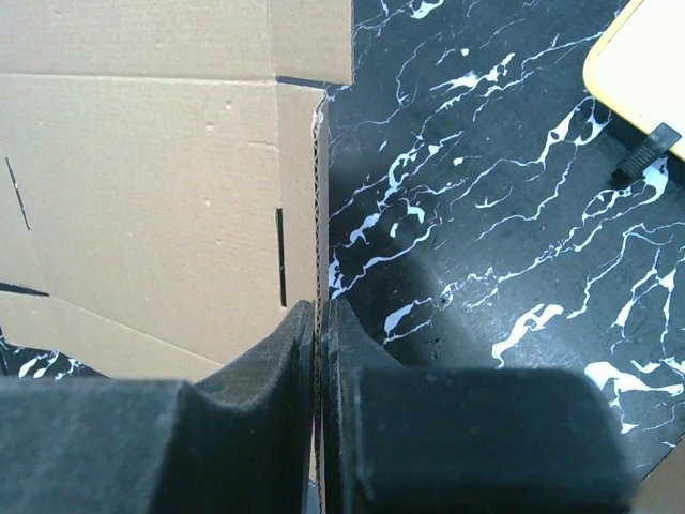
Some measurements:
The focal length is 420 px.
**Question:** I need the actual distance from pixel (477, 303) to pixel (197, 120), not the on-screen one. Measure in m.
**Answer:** Roughly 0.204m.

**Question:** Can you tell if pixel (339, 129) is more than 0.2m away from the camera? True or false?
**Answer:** True.

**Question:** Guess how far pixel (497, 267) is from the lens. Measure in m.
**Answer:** Roughly 0.282m.

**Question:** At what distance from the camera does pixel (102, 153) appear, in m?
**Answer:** Roughly 0.254m.

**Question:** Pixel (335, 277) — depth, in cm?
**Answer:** Roughly 31.8cm.

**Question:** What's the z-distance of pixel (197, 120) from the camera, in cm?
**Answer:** Roughly 21.6cm.

